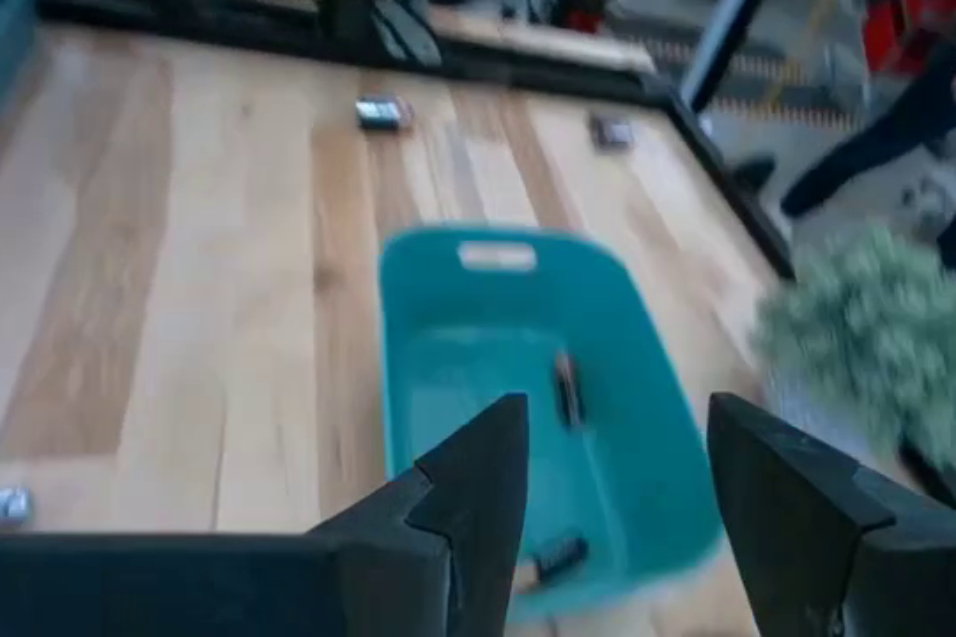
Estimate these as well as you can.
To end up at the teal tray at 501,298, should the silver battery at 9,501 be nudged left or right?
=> Right.
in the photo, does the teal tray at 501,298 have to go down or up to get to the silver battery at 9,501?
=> Down.
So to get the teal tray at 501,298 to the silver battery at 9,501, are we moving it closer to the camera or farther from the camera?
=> Closer.
